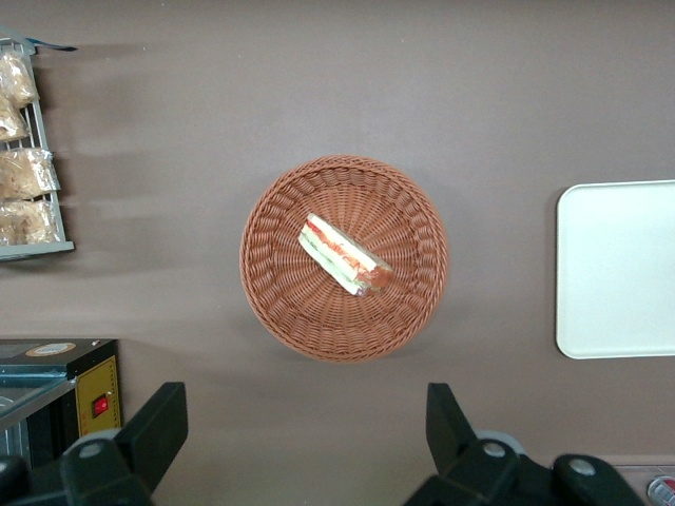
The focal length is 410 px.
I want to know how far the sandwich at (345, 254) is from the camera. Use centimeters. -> From where the picture was taken, the sandwich at (345, 254) is about 53 cm away.
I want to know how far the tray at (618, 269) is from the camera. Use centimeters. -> From where the picture was taken, the tray at (618, 269) is about 61 cm away.
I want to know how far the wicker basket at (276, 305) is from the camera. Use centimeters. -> From where the picture was taken, the wicker basket at (276, 305) is about 61 cm away.
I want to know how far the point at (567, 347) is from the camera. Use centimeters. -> From where the picture was taken, the point at (567, 347) is about 63 cm away.
